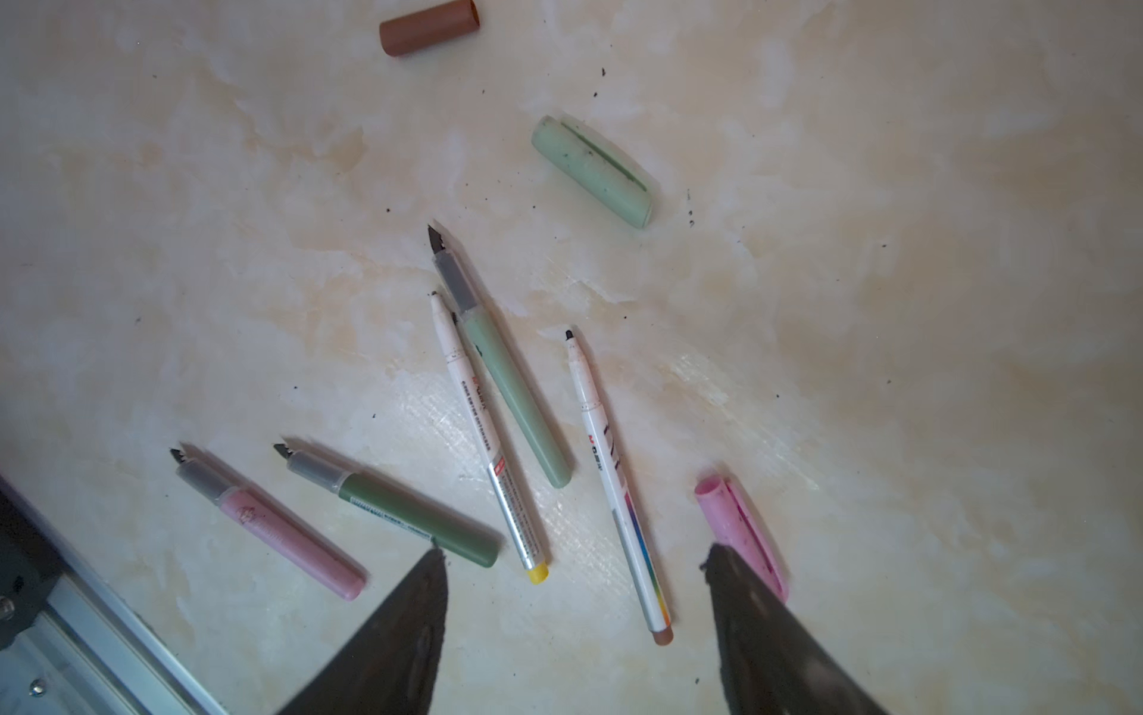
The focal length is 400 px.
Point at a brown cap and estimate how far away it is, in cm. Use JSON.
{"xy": [414, 31], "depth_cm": 17.1}
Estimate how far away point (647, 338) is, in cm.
17.3
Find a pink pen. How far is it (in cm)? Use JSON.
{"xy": [232, 497], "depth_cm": 20.1}
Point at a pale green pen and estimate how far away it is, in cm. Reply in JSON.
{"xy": [474, 319], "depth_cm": 17.4}
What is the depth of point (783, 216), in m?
0.161
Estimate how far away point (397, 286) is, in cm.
18.9
